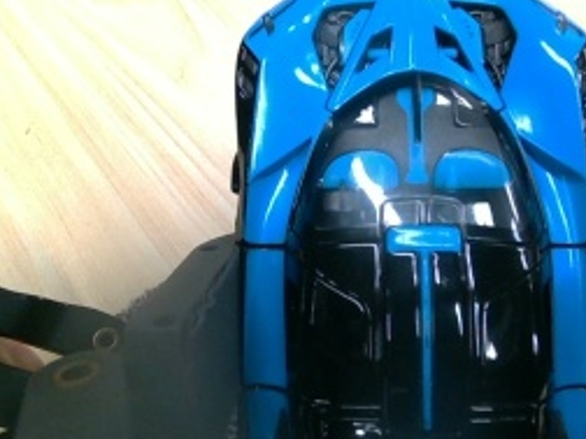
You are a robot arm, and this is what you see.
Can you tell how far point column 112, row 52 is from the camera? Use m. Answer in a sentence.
Seen from the camera, point column 112, row 52 lies at a depth of 0.247 metres.

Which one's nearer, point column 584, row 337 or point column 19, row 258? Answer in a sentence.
Between point column 584, row 337 and point column 19, row 258, the one more in the foreground is point column 584, row 337.

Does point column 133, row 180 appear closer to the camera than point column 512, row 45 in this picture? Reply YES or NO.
NO.

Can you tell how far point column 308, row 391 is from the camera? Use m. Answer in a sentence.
The distance from the camera to point column 308, row 391 is 0.079 metres.

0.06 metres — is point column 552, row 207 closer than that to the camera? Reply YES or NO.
NO.

